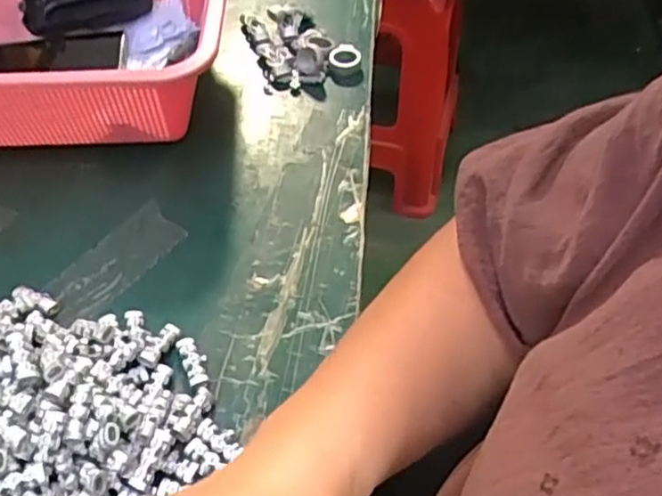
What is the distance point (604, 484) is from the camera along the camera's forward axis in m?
0.203

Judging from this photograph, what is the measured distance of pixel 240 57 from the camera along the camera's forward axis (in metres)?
0.572

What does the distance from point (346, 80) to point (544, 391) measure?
359 millimetres

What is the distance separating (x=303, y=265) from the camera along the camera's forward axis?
0.419 m

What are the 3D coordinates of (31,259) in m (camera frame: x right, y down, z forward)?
(-0.195, 0.007, 0.419)

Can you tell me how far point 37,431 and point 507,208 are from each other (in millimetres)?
244

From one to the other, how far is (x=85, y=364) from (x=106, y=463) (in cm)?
5.4

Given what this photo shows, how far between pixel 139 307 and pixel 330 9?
37.4 cm

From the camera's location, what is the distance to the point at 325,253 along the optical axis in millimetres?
428

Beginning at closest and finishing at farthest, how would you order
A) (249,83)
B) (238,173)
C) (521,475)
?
(521,475)
(238,173)
(249,83)

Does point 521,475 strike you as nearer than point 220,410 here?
Yes

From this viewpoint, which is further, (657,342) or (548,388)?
(548,388)

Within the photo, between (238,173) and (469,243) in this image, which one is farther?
(238,173)

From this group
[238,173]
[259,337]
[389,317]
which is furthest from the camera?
[238,173]

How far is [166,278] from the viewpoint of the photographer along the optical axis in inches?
16.09

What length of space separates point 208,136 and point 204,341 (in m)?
0.182

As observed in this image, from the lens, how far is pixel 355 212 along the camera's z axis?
450 millimetres

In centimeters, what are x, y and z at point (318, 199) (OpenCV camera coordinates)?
(-0.9, -3.3, 46.0)

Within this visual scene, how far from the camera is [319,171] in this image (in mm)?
477

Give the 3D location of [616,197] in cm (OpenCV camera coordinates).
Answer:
(10.3, -1.8, 26.5)

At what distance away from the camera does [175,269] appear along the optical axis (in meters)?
0.414

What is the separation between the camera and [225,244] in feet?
1.419

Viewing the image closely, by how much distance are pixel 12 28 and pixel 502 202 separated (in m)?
0.451
